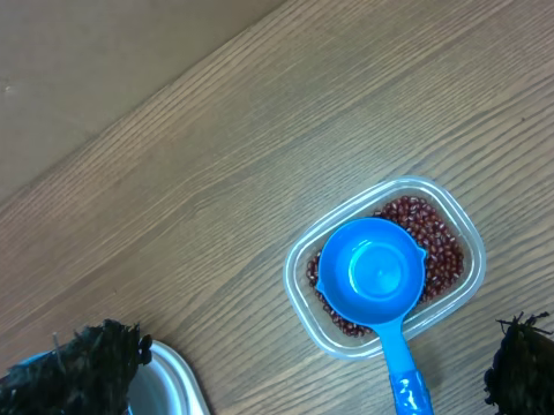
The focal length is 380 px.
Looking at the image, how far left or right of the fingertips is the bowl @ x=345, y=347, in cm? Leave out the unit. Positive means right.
1.9

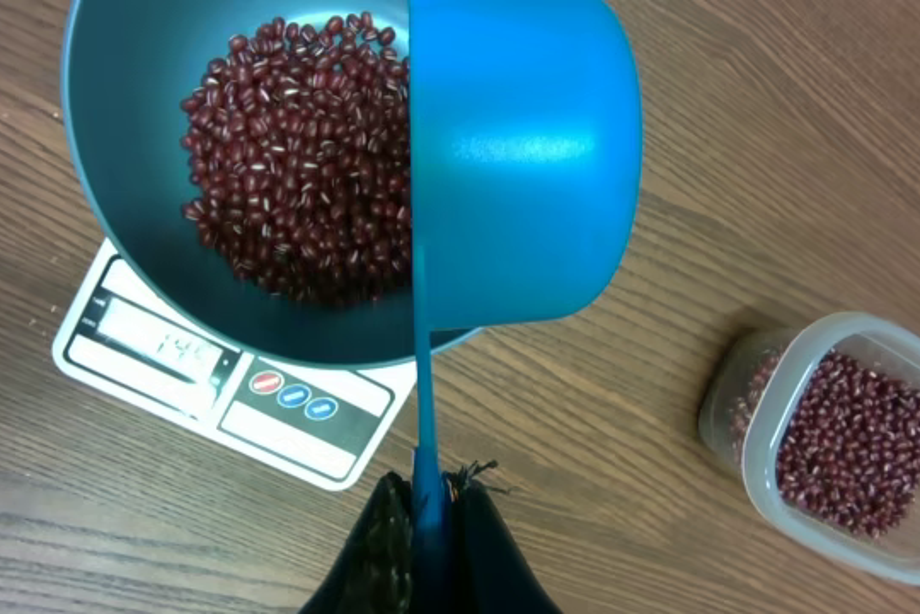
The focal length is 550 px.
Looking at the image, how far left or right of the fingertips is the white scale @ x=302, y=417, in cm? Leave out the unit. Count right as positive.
-7.1

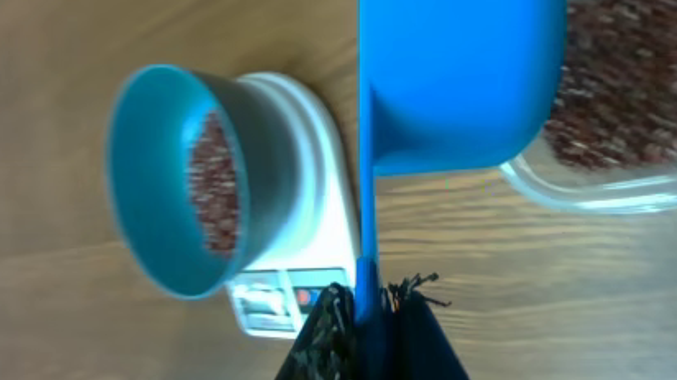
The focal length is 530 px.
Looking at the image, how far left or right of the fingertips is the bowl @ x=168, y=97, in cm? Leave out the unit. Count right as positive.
-17.6

